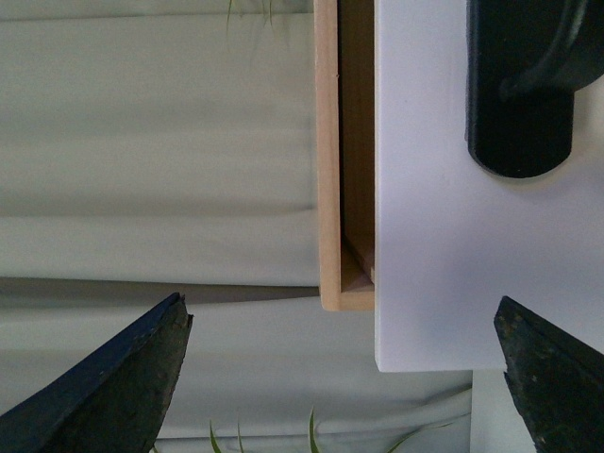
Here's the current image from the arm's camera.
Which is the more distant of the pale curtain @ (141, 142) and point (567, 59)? the pale curtain @ (141, 142)
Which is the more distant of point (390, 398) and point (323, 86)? point (390, 398)
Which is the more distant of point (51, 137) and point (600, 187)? point (51, 137)
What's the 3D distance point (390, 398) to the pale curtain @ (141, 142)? about 0.45 meters
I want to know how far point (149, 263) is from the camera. about 0.46 meters
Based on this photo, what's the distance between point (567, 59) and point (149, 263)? about 0.45 meters
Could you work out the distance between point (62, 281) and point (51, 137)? about 0.18 meters
